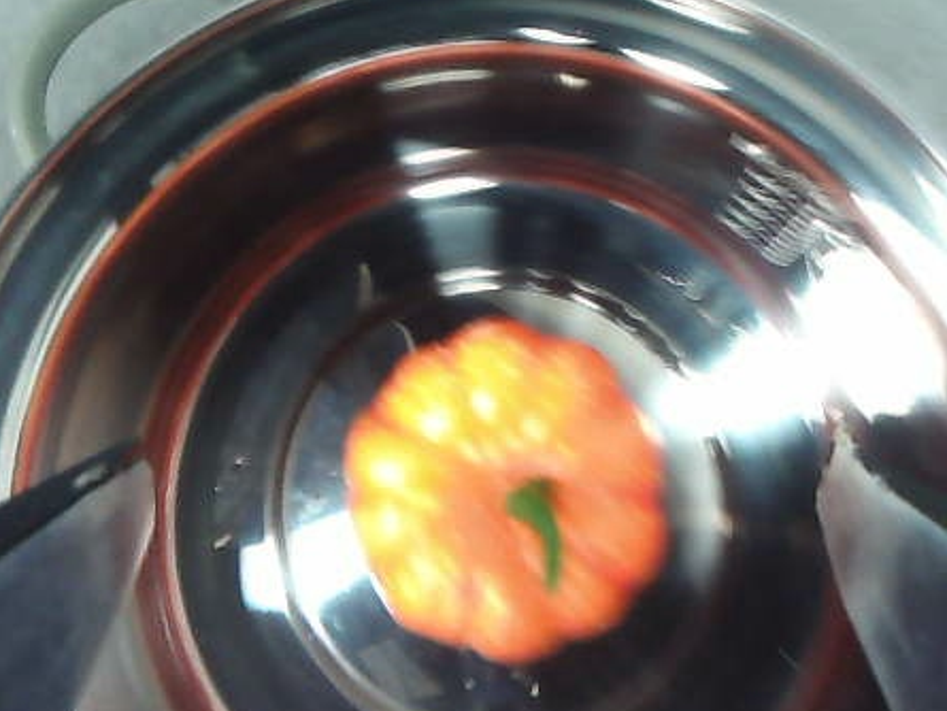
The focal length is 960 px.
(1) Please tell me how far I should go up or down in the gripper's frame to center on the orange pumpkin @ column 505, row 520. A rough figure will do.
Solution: 0.05 meters down
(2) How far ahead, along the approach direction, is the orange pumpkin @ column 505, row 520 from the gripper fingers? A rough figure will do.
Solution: 0.06 meters
